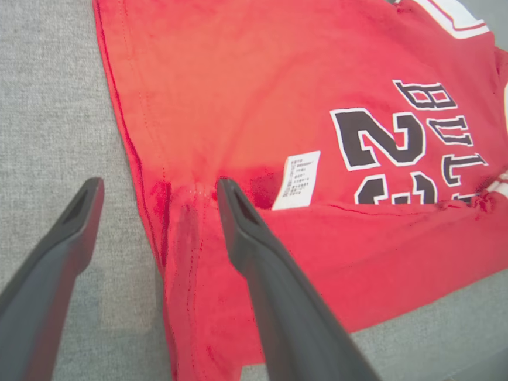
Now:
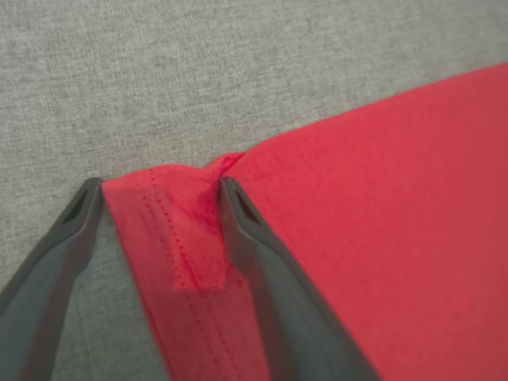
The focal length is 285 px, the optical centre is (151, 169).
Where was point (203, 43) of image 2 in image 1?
out of view
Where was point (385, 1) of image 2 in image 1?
out of view
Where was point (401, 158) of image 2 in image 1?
[238, 12]
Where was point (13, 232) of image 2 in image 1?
out of view
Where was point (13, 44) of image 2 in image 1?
out of view
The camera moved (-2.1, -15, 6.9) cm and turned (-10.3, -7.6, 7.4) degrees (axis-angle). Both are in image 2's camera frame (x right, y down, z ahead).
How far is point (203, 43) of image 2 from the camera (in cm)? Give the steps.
In image 1: out of view, so can't triangulate
Depth ~ 10.0 cm
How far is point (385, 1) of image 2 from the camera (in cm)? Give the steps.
In image 1: out of view, so can't triangulate
Depth ~ 11.0 cm
